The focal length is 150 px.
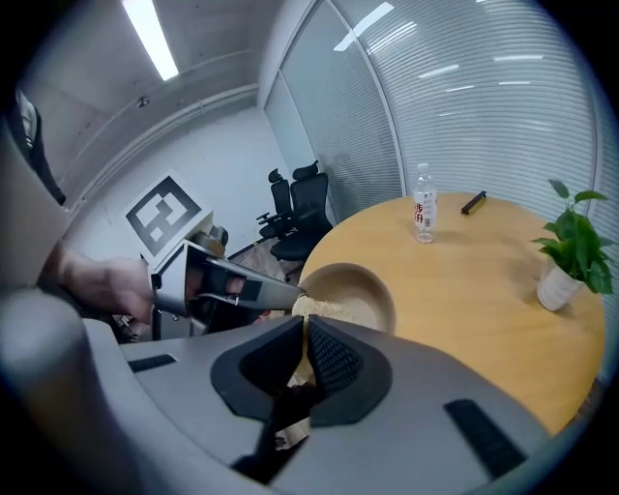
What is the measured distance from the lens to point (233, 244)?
270.1cm

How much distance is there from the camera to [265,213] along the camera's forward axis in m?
2.741

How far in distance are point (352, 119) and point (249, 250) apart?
2.701 meters

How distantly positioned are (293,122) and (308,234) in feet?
5.182

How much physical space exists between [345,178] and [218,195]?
7.396 feet

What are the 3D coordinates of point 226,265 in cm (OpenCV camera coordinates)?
(-6.8, 1.7, 11.2)

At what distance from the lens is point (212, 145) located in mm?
2025

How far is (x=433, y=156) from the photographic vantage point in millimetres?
595

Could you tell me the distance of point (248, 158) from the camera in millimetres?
2316

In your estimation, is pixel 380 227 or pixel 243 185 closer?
pixel 380 227

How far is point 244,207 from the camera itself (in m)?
2.574

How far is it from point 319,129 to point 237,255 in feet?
8.511

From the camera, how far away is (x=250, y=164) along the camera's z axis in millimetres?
2376

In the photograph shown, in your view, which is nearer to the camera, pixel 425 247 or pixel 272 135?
pixel 425 247

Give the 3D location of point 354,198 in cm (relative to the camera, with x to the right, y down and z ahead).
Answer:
(48.5, -49.6, 147.9)

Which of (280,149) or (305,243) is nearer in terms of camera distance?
(305,243)

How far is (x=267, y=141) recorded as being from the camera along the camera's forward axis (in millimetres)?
2324
